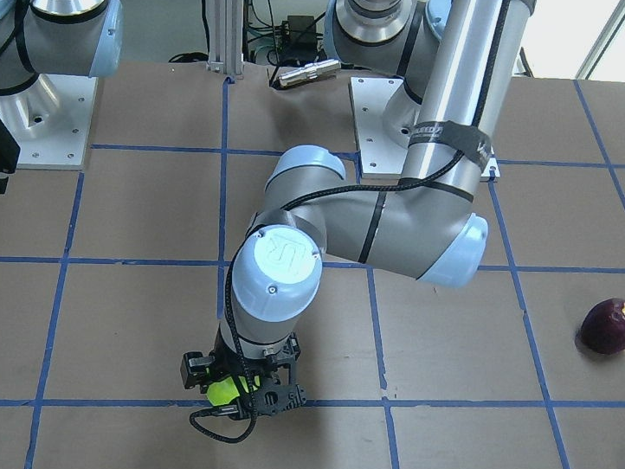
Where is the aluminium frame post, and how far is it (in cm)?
(225, 14), 108.2 cm
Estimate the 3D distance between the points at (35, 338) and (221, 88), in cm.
60.0
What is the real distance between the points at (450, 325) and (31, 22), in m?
0.783
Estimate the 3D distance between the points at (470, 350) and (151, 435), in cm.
48.8
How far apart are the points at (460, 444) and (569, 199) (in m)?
0.530
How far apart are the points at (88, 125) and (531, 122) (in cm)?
83.7
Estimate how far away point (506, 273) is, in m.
0.989
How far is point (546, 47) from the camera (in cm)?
254.2
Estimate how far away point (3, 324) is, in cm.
90.2
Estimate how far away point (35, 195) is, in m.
1.030
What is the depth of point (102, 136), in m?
1.097
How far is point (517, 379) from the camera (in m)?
0.897
